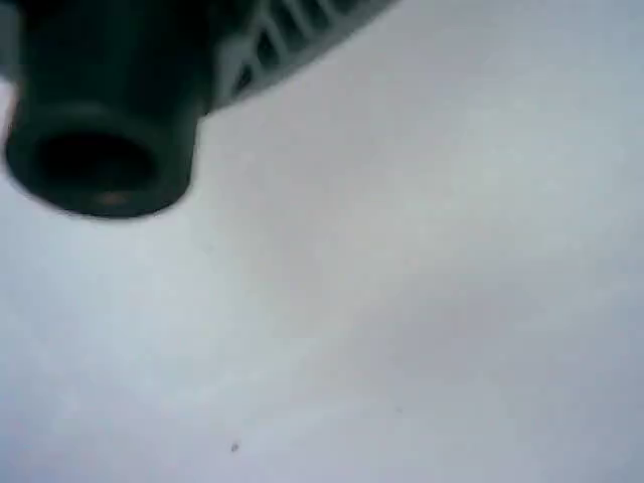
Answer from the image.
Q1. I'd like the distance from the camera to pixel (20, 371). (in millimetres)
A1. Close to 188 millimetres.

